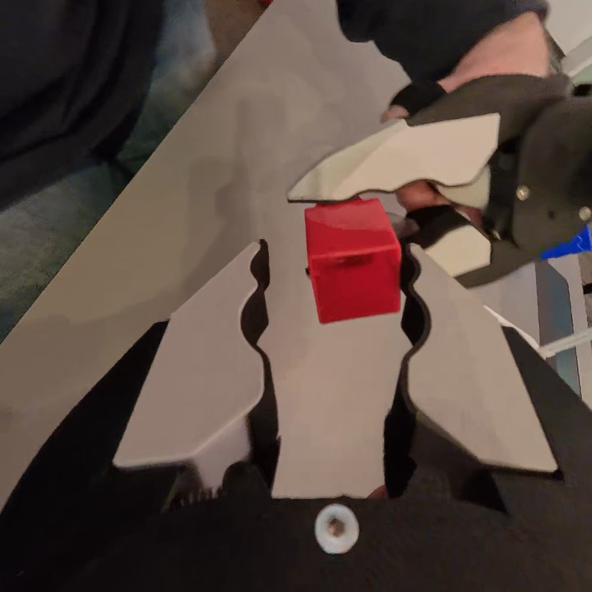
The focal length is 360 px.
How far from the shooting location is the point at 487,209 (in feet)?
0.557

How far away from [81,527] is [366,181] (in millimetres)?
132

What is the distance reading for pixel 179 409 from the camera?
74 millimetres

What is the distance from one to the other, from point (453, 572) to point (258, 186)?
1.087 ft

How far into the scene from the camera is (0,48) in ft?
0.650

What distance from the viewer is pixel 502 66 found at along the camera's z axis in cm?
17.1

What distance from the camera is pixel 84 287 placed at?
250 millimetres

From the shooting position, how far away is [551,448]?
61 millimetres

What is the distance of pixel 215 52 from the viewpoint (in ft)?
1.253

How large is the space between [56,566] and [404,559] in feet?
0.154

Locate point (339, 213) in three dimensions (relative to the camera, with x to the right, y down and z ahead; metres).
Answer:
(0.018, -0.032, 0.137)

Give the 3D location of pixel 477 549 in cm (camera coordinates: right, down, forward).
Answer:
(2.4, 3.3, 4.7)

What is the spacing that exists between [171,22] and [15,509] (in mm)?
401

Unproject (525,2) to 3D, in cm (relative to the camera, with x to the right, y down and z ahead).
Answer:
(12.8, -16.4, 18.0)

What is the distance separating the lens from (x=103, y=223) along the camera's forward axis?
267 millimetres

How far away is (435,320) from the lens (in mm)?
90
